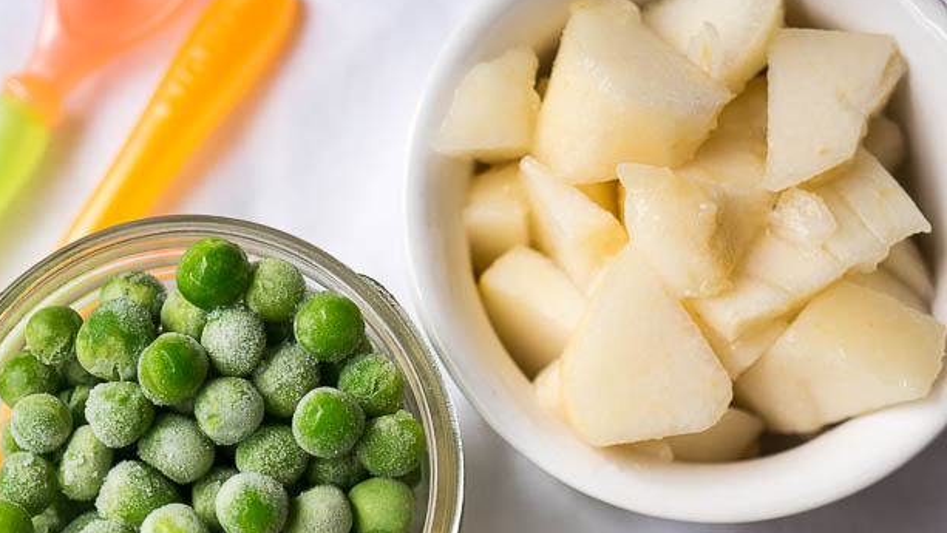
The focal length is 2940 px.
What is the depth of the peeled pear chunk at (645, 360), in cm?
37.9
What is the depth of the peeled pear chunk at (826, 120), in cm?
38.2
